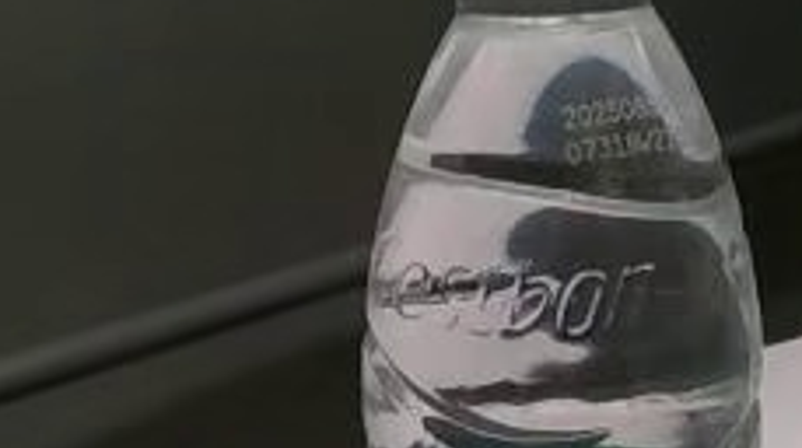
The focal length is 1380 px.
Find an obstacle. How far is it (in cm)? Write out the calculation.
Position in the image: (555, 442)
Edge pixels: (361, 408), (757, 427)
Size in pixels = √((757 − 361)² + (427 − 408)²) = 396 px
True size ≈ 6.3 cm
Depth = focal length × true size / size in pixels = 1380 × 6.3 / 396 = 22.0 cm
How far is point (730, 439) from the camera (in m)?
0.21
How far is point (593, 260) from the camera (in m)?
0.19
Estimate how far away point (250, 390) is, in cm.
100.6
